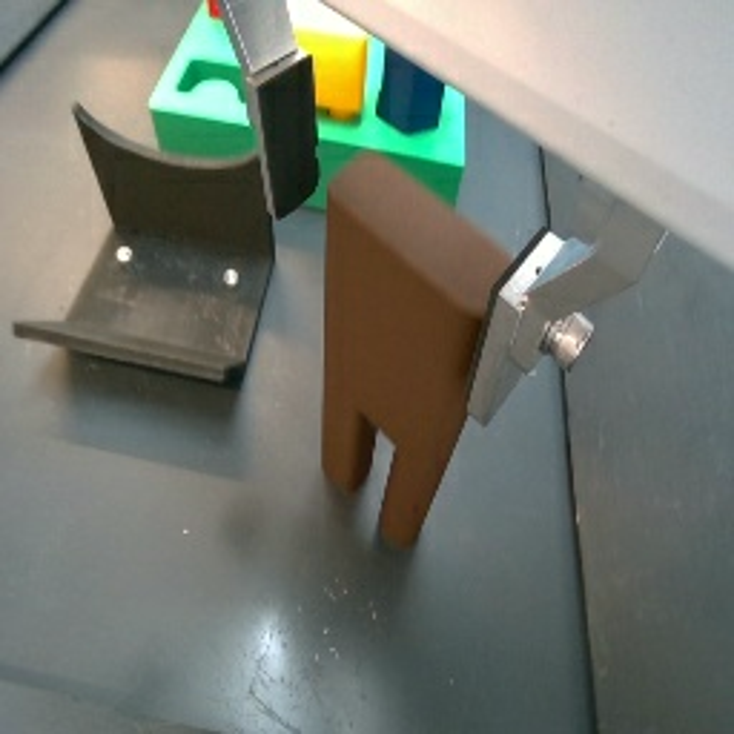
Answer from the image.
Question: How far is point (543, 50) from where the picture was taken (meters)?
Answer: Roughly 0.066 meters from the viewpoint.

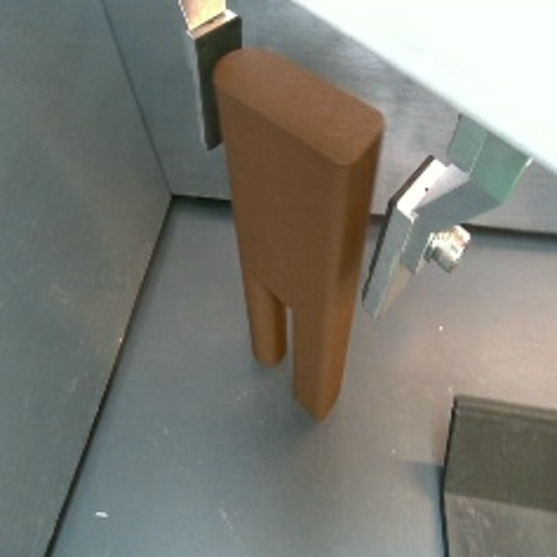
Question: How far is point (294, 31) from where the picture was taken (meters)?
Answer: Roughly 0.282 meters from the viewpoint.

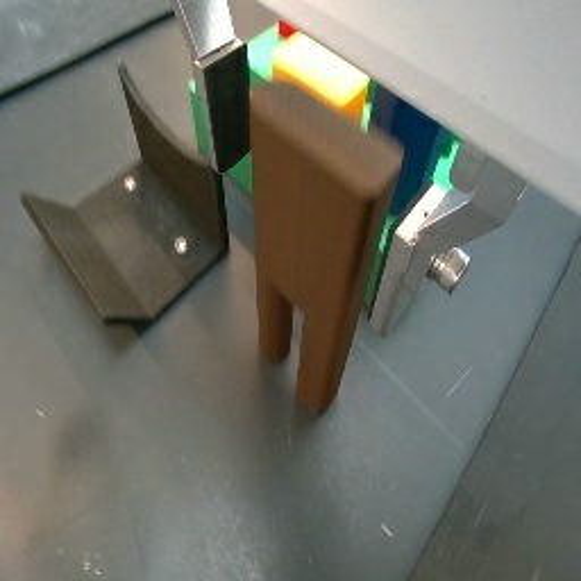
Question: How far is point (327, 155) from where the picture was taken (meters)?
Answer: Roughly 0.122 meters from the viewpoint.

